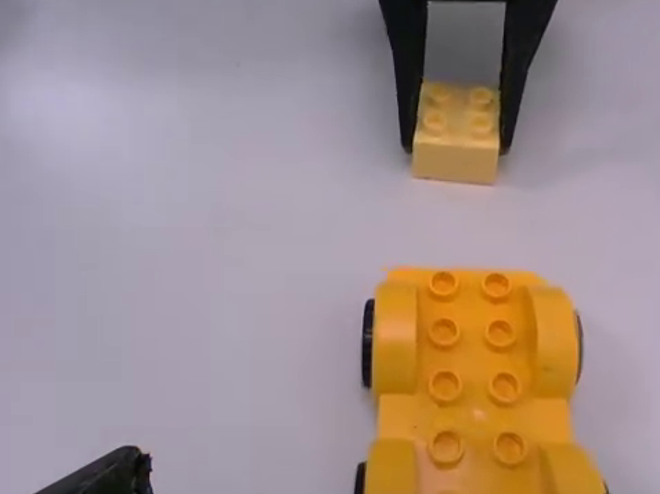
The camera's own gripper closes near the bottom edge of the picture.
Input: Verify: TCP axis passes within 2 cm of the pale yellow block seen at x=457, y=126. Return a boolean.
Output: False
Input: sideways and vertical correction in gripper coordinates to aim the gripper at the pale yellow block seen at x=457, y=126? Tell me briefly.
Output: Move the gripper 1.6 cm right and 3.4 cm up.
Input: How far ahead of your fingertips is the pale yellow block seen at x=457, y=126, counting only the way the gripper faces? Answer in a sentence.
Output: The remaining forward travel before the fingers are even with the pale yellow block seen at x=457, y=126 is 14.0 cm.
